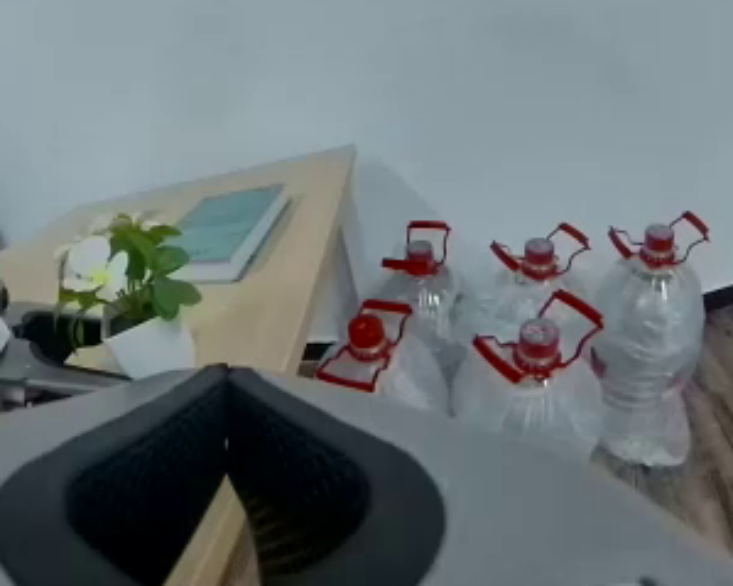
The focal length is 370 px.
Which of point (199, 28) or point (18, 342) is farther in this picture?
point (199, 28)

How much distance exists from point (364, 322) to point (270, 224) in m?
0.267

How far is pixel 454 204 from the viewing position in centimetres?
95.8

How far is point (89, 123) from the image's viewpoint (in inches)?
33.76

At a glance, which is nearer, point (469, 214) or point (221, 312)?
point (221, 312)

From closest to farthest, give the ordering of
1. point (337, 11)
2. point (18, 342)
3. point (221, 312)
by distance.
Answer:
point (18, 342) < point (221, 312) < point (337, 11)

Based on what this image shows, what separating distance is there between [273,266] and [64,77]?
1076 millimetres

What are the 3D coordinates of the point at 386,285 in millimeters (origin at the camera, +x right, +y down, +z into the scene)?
(44, -16, 869)

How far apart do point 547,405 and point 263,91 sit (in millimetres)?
873

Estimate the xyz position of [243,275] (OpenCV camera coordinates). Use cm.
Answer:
(-14.1, -1.7, 42.3)

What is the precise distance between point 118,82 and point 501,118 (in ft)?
3.431

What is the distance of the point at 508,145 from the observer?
86.9 cm

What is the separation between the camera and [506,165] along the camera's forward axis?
89.7cm

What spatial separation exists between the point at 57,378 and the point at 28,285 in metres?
0.508

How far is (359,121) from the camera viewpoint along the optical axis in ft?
2.786

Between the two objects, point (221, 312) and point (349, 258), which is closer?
point (221, 312)

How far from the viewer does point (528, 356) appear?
24.33 inches

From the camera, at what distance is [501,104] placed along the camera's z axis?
2.670ft

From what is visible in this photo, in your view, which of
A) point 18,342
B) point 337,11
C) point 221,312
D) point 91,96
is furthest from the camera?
point 91,96

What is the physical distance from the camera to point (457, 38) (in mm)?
732

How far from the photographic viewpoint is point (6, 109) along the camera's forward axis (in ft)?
2.679

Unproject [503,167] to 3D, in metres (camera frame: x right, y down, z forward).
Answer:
(0.344, -0.283, 0.901)

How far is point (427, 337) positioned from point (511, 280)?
0.215 meters
